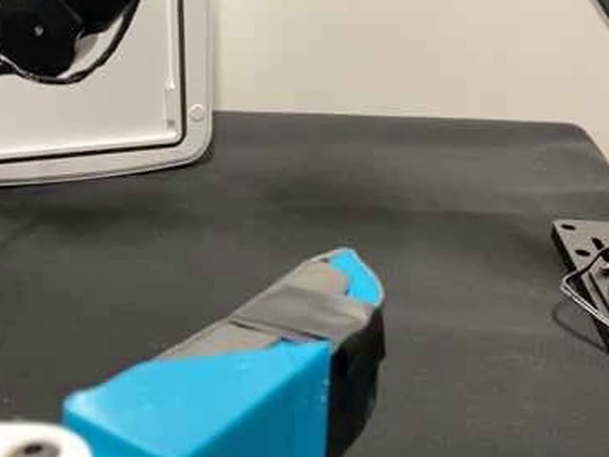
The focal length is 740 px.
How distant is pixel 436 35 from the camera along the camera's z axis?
0.85 metres

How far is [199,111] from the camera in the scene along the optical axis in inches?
27.97

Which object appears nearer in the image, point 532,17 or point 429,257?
point 429,257

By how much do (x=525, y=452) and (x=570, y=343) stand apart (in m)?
0.11

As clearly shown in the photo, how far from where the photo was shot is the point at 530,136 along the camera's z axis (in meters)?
0.83

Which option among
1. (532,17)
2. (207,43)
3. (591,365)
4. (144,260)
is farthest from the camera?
(532,17)

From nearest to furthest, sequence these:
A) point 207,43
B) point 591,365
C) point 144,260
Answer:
point 591,365, point 144,260, point 207,43

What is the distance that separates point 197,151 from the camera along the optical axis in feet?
2.37

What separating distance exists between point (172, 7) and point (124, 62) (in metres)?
0.07

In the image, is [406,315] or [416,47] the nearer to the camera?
[406,315]

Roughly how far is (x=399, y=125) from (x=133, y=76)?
32.6 centimetres

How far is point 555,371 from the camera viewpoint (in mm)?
433

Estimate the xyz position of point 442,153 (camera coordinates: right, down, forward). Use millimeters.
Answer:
(140, -78, 772)

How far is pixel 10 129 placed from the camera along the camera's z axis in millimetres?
647

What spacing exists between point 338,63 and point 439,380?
52.1 centimetres

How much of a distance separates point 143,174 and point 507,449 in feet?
1.44

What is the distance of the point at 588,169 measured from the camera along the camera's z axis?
0.74 meters

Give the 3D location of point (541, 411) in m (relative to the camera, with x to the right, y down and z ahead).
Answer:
(0.121, 0.093, 0.400)

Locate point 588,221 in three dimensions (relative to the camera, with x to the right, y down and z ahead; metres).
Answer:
(0.228, -0.007, 0.628)

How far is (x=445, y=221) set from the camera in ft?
2.03

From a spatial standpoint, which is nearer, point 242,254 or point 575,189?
point 242,254

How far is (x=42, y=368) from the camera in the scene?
0.41 metres

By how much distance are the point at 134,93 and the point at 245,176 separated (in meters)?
0.13
